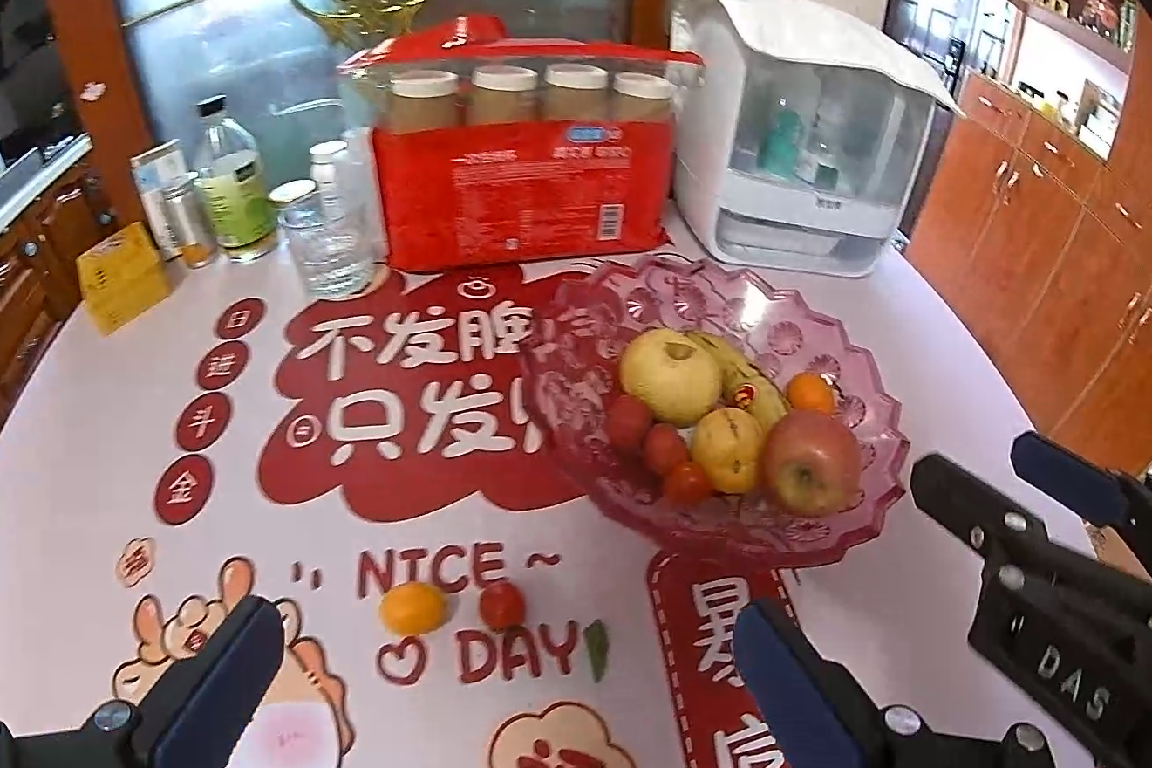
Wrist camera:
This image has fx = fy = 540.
Question: Where along the depth axis is the smaller yellow fruit located at (410, 609), counting from the camera, in centimetres?
Answer: Around 27.5 cm.

Question: How far should the jaws open to grab the smaller yellow fruit located at (410, 609), in centimetres?
Answer: Around 3.7 cm.

Question: How far away from the viewer does the cherry tomato located at (502, 601) sit, in centimetres?
Answer: Around 28.3 cm.

